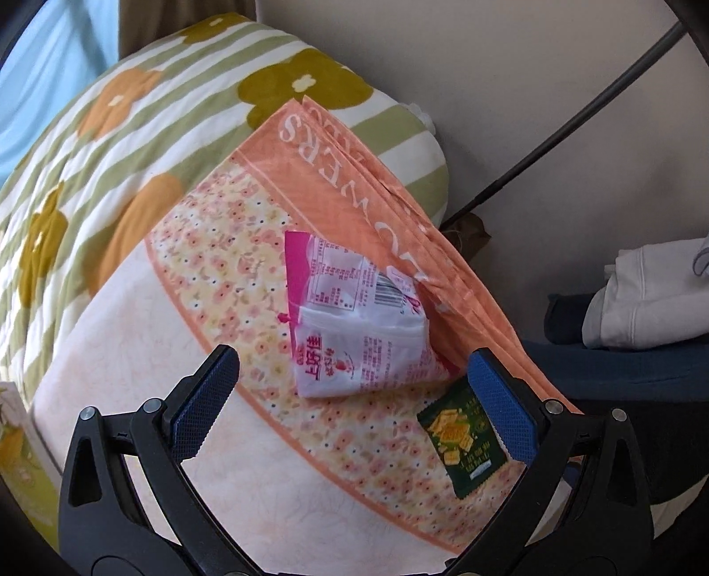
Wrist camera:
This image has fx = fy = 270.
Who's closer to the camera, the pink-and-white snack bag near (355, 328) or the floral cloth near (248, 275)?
The pink-and-white snack bag
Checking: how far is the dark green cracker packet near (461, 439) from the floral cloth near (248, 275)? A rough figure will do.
19 centimetres
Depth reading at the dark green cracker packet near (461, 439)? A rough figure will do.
16 centimetres
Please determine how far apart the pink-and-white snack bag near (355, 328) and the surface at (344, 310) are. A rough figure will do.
1 centimetre
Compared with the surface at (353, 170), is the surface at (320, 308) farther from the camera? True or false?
False
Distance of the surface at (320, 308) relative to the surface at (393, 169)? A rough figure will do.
34 centimetres
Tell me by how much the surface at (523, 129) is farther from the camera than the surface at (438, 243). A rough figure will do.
28 centimetres
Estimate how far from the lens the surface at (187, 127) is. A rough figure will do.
42 centimetres
